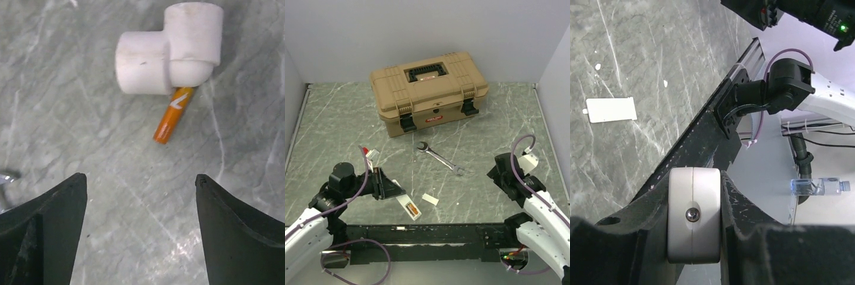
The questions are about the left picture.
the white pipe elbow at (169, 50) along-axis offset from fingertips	2.3 in
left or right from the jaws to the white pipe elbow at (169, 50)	Right
